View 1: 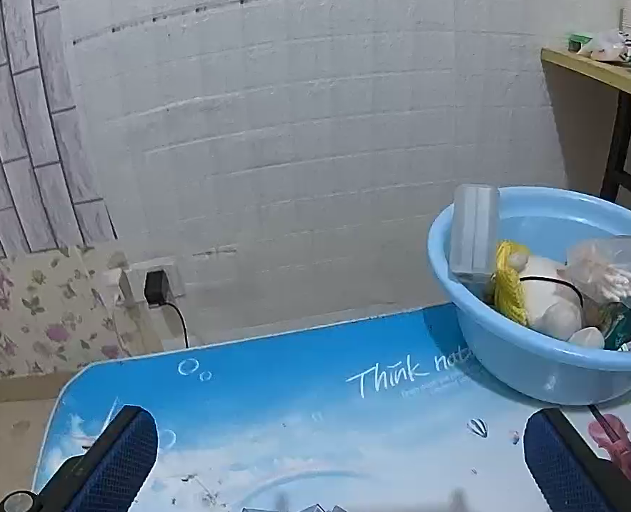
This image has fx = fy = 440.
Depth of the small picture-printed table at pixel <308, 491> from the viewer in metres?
0.259
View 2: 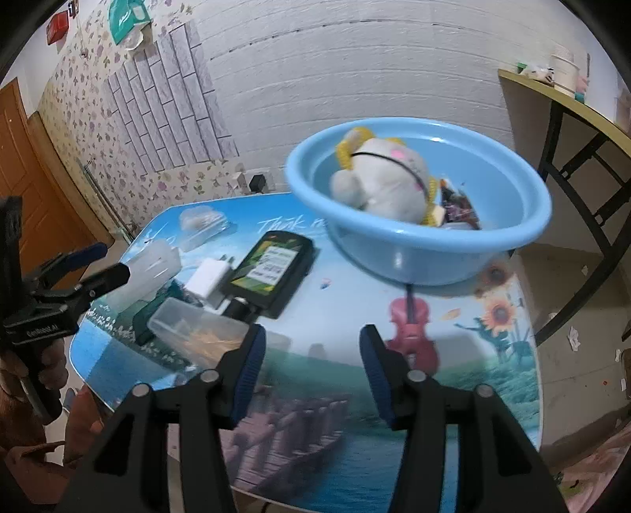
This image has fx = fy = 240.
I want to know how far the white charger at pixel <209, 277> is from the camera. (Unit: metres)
0.219
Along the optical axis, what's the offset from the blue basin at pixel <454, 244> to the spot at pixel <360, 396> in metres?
0.042
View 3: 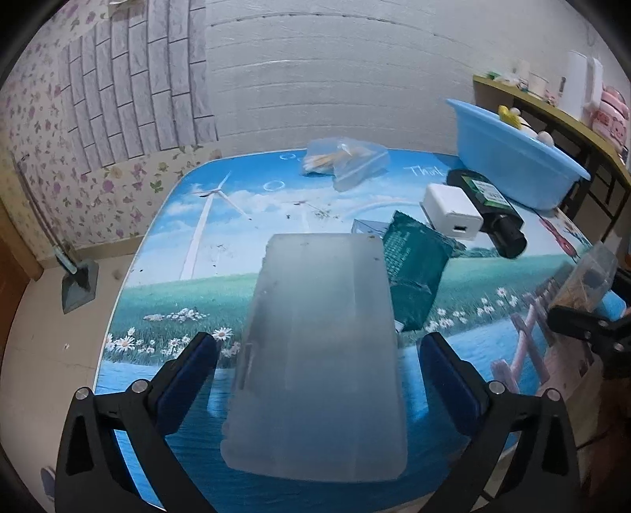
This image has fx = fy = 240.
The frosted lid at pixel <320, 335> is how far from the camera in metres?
0.083
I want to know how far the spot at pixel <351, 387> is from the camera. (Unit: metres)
0.071
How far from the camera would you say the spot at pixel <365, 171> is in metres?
0.219
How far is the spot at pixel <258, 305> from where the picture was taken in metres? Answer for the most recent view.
0.092
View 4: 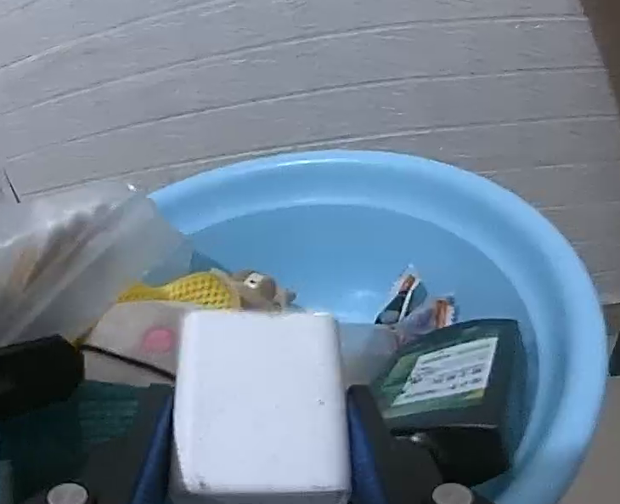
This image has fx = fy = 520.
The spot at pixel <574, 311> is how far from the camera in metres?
0.165
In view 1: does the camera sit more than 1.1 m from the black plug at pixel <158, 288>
No
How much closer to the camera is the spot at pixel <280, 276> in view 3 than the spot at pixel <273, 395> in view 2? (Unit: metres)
0.059
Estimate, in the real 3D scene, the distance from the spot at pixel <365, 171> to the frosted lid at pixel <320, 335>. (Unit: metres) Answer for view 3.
0.184
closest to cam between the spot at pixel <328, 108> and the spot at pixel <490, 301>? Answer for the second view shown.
spot at pixel <490, 301>
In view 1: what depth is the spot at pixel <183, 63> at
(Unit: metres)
0.660
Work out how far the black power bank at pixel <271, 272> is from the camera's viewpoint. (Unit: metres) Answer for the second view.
0.214
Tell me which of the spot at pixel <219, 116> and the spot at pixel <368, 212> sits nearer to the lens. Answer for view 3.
spot at pixel <368, 212>
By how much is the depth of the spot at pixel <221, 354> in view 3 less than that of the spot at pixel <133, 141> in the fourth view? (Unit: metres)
0.615
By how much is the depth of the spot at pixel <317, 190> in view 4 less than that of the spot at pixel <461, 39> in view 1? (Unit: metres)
0.405
